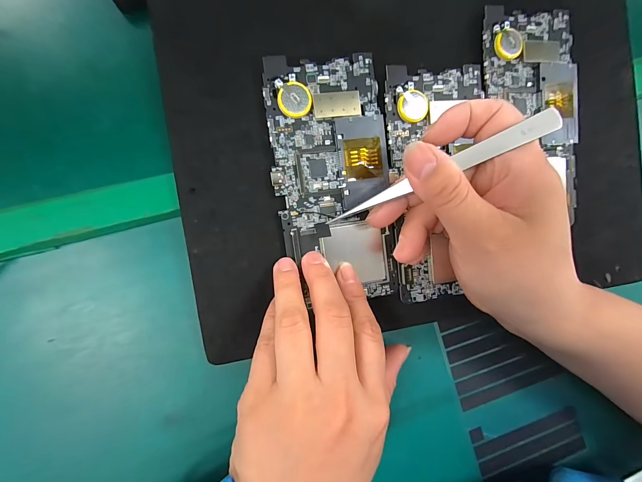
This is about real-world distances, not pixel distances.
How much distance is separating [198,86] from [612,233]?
1.075 feet

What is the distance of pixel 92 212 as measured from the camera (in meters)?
0.189

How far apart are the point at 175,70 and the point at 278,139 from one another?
7.1cm

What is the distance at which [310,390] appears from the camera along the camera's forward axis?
0.457ft

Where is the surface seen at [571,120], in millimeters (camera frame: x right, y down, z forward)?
(183, -88, 217)

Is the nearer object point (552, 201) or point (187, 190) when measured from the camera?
point (552, 201)

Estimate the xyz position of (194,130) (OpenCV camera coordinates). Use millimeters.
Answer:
(-76, -67, 186)

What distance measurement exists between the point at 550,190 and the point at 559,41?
0.522ft

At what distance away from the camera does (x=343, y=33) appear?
200 mm

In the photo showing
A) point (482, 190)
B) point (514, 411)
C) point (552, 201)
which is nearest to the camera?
point (552, 201)

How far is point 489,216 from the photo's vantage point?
141 millimetres

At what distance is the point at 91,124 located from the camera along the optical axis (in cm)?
19.9

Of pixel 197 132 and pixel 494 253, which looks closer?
pixel 494 253

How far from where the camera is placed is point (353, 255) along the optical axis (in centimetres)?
27.6

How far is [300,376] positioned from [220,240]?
0.310 ft

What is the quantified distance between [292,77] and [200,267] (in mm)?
130

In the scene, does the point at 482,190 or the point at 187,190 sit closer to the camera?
the point at 482,190

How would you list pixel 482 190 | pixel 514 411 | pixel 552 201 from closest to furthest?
1. pixel 552 201
2. pixel 482 190
3. pixel 514 411

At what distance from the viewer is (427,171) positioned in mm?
149

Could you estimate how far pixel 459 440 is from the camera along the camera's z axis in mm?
222

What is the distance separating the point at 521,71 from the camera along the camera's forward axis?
213 millimetres

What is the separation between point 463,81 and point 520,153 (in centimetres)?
9.1

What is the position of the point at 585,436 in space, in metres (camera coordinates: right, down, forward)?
(0.210, 0.155, 0.234)
